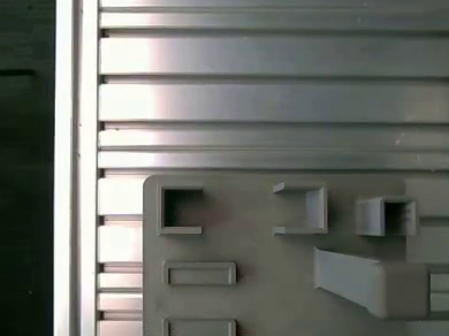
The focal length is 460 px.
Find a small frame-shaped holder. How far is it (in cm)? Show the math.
Position in the image: (382, 215)
Edge pixels: (356, 216), (417, 216)
Size in pixels = 417 − 356 = 61 px
Real size ≈ 4.5 cm
Distance = focal length × real size / size in pixels = 460 × 4.5 / 61 = 33.9 cm
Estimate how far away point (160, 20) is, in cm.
38.8
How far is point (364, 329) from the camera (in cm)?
37.5
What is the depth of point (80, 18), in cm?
39.1
